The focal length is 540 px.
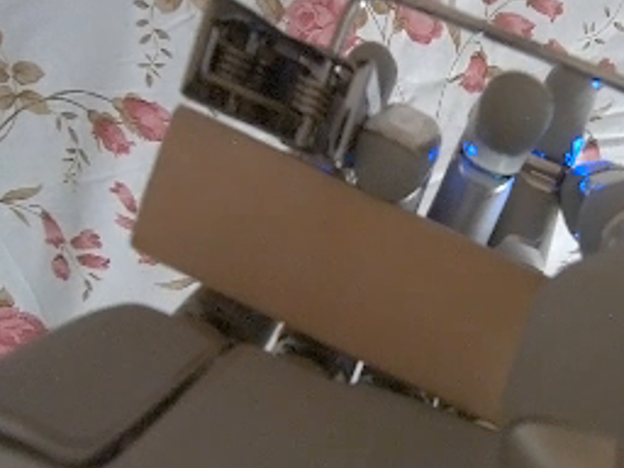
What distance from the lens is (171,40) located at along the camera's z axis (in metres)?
0.400

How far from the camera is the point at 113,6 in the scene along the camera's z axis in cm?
39.6

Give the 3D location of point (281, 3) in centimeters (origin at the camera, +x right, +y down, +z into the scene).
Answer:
(-1.6, -14.0, 37.6)

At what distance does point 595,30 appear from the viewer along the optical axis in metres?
0.347

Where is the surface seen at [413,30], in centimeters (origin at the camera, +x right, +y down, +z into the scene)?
(7.1, -12.8, 36.9)

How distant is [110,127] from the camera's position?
435 mm

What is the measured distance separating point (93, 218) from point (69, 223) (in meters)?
0.021

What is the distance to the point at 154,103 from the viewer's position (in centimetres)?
42.1

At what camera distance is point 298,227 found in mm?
99

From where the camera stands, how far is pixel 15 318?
52.8cm

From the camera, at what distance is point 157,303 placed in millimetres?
499

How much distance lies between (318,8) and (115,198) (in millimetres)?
210

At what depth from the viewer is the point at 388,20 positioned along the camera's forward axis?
0.369 meters

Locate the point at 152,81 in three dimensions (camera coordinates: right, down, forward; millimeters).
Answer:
(-106, -98, 414)
